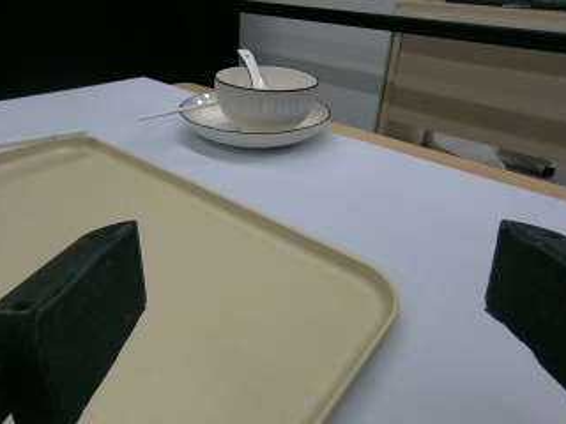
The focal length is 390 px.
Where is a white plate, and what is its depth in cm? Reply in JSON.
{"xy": [234, 138], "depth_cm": 39.8}
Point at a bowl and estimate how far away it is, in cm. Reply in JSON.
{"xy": [271, 110], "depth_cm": 39.2}
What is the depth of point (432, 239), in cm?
29.6
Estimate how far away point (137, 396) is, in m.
0.175
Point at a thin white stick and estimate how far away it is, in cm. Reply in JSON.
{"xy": [18, 142], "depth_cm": 37.4}
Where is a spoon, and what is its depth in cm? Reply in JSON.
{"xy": [255, 68], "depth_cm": 46.2}
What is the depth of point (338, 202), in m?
0.338
